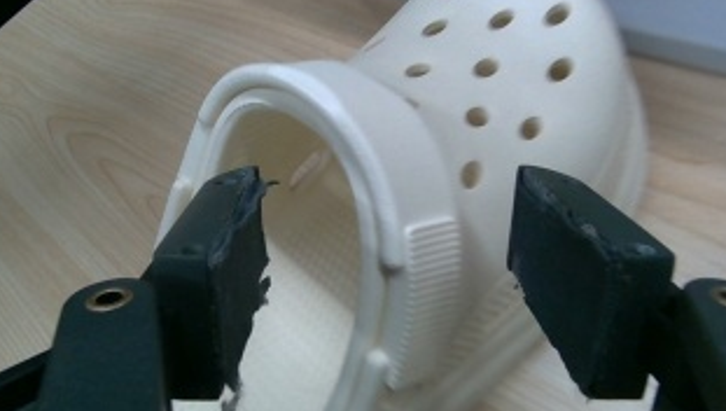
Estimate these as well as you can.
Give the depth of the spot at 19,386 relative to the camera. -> Around 6.5 centimeters.
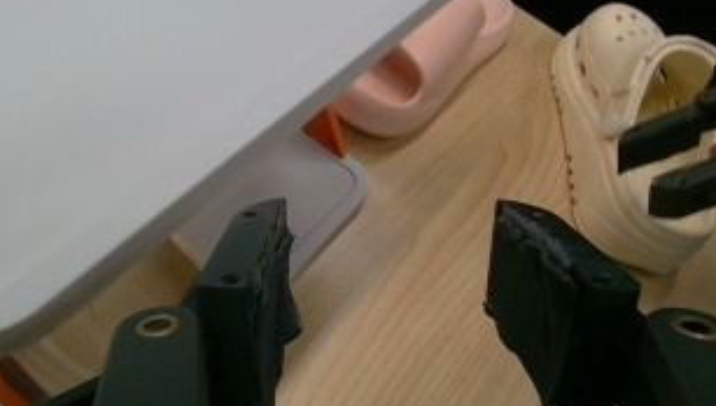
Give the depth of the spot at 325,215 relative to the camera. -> Around 32.7 centimeters.
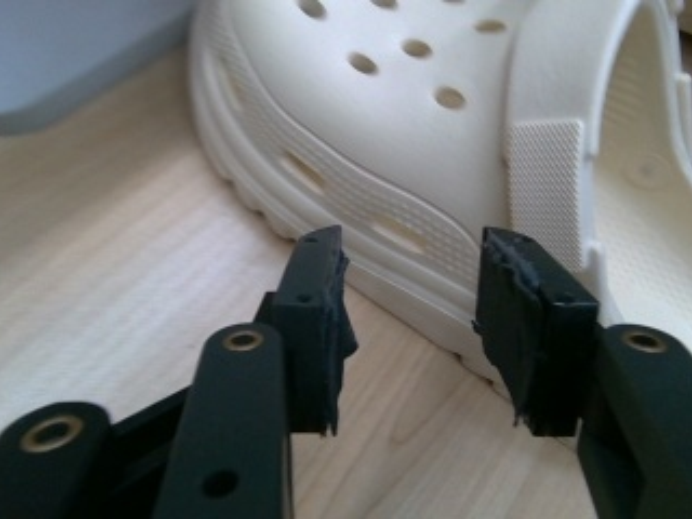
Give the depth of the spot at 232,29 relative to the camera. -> Around 14.3 centimeters.
